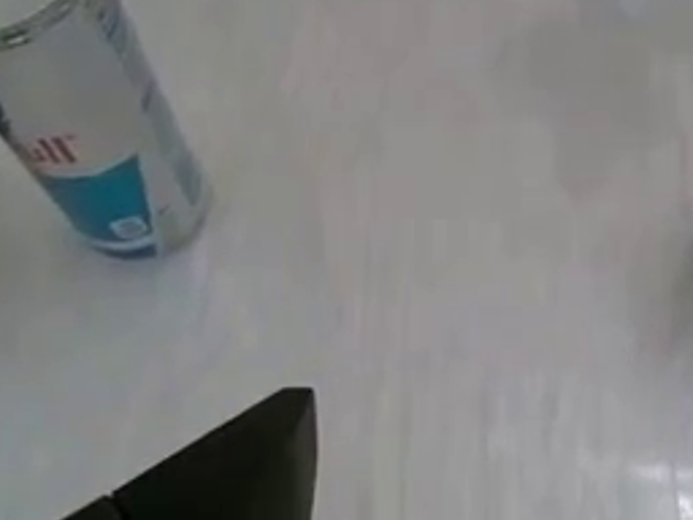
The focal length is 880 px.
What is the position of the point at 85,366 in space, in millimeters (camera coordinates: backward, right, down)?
(-338, -96, 40)

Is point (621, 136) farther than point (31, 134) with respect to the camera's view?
Yes

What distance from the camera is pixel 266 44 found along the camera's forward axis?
0.399 m

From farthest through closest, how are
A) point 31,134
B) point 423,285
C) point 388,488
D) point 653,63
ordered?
point 653,63
point 423,285
point 388,488
point 31,134

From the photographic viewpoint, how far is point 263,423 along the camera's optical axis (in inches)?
3.71

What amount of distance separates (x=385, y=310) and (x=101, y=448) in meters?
0.114

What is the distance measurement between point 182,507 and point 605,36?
1.171 ft

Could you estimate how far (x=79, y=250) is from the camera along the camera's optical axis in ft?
1.184

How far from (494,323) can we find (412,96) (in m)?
0.110

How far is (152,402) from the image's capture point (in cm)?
33.0

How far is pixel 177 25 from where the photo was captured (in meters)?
0.408

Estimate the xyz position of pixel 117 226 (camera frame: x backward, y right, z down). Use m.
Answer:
(-0.328, -0.081, -0.012)

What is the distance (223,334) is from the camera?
0.339m

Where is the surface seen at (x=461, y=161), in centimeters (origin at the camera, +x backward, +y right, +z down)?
(-36.3, 4.8, -4.1)

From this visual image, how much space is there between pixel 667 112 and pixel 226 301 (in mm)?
200

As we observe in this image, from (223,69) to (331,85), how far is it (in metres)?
0.049

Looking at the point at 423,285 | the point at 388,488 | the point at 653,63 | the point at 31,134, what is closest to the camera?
the point at 31,134

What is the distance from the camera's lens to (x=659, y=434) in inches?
11.98

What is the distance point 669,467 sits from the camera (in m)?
0.299

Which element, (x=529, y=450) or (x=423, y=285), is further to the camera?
(x=423, y=285)

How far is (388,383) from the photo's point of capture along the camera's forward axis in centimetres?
32.4

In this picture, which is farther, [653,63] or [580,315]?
[653,63]

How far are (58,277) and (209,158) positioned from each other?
0.250ft
